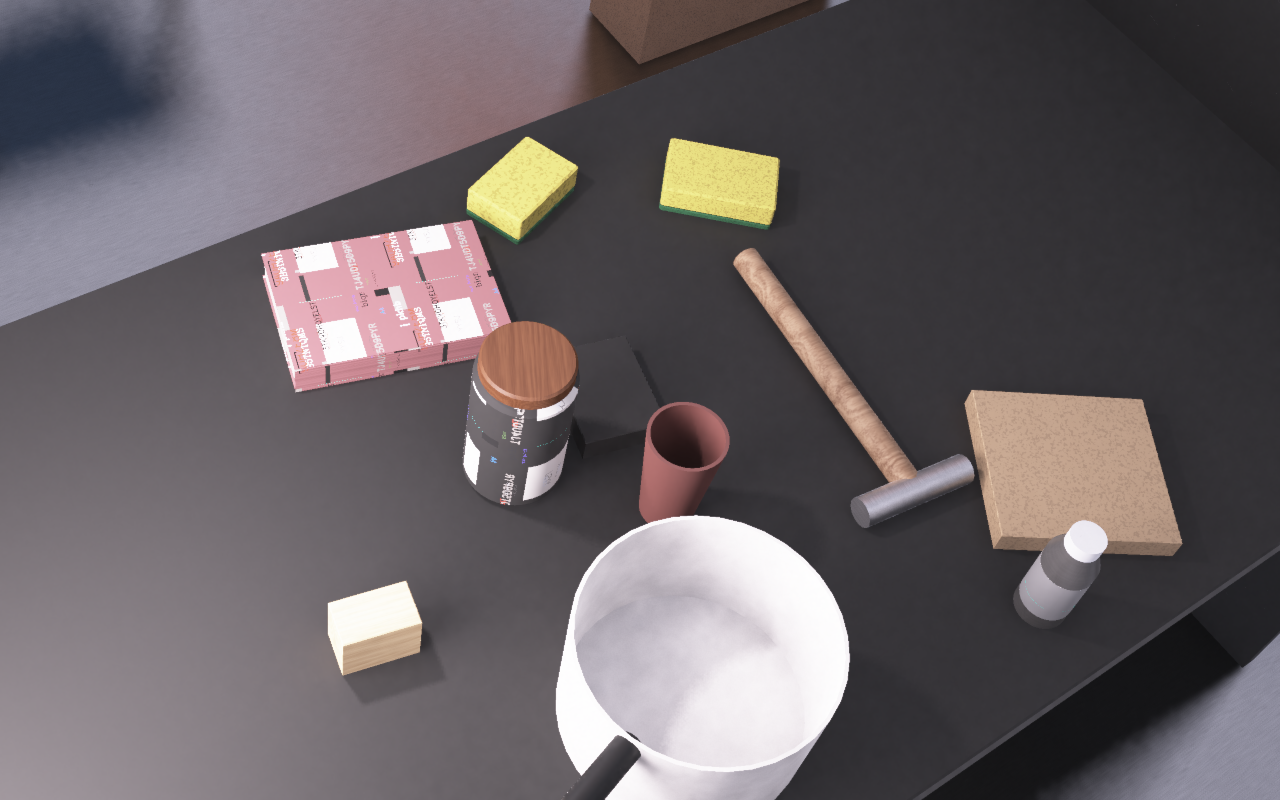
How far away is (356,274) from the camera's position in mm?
1380

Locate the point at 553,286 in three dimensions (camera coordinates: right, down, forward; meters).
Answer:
(-0.078, -0.102, 1.444)

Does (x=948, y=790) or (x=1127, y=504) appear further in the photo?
(x=948, y=790)

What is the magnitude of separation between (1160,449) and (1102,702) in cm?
63.6

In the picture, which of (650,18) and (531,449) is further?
(650,18)

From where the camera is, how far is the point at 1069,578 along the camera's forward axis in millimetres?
1250

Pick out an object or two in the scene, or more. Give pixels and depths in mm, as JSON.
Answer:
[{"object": "bottle", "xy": [1060, 575], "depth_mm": 1252}, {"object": "box", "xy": [1070, 471], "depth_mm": 1382}]

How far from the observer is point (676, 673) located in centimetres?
123.3

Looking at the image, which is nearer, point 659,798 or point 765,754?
point 659,798

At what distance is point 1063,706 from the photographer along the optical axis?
1965mm

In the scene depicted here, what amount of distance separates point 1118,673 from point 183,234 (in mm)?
1355

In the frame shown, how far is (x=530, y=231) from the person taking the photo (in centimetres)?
147.4

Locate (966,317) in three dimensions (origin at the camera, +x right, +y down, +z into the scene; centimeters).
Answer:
(30.4, -7.7, 149.8)

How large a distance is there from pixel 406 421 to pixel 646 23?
1.279 meters

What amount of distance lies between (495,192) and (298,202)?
872 millimetres

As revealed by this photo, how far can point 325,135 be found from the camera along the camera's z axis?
91.82 inches

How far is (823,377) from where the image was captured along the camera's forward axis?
4.611 ft

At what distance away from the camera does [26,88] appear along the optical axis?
2298mm
